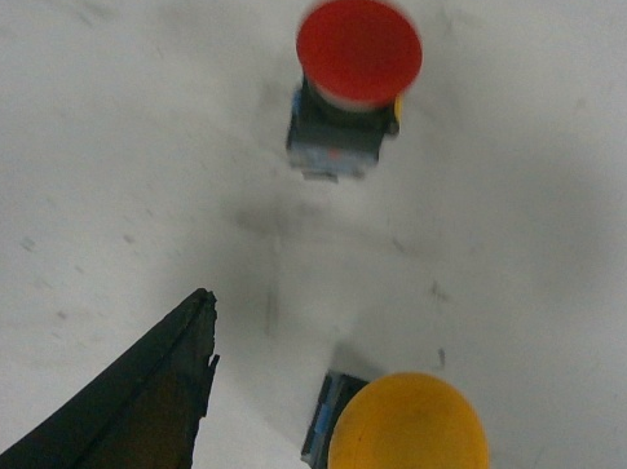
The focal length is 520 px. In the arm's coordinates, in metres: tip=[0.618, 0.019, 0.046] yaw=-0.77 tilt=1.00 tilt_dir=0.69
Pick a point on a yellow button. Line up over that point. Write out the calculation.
Yellow button: at (402, 428)
Where the gripper would land: (335, 356)
Error right in the image ≈ 0.007 m
Error up in the image ≈ -0.024 m
Image right, in the arm's axes = (cos(yaw), sin(yaw)) = (cos(-0.77), sin(-0.77)) = (0.718, -0.696)
Image up, in the arm's axes = (-sin(yaw), cos(yaw)) = (0.696, 0.718)
Move = error right × image right + error up × image up = 0.007 × (0.718, -0.696) + (-0.024) × (0.696, 0.718) = (-0.012, -0.022) m
New position = tip + move = (0.618, 0.019) + (-0.012, -0.022) = (0.606, -0.003) m
Distance to move = √((-0.012)² + (-0.022)²) = 0.025 m
Lined up already (within 0.02 m)? 0.025 ≥ 0.02, so no
